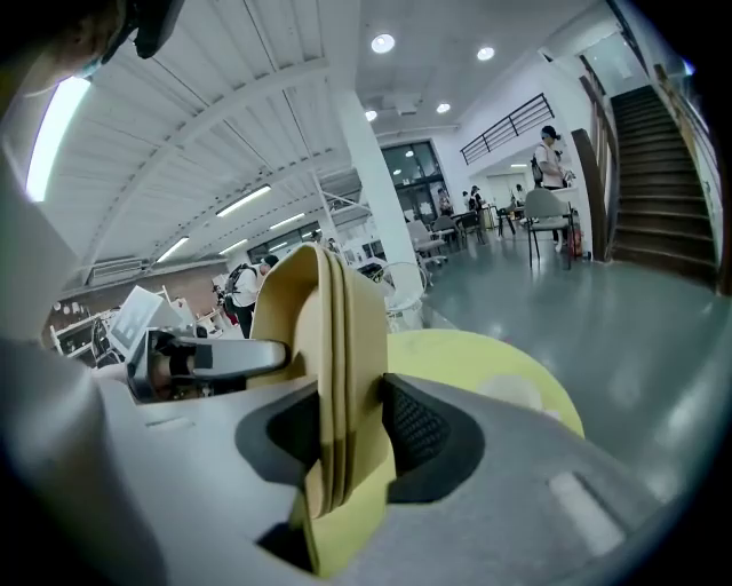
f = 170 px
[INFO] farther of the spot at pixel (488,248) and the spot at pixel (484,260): the spot at pixel (488,248)
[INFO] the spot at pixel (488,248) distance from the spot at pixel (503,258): 0.7 m
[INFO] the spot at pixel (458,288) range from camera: 1.7 m
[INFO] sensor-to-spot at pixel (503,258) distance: 2.1 m
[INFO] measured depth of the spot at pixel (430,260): 2.7 m
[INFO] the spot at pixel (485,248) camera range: 2.8 m
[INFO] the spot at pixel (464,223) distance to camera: 3.1 m
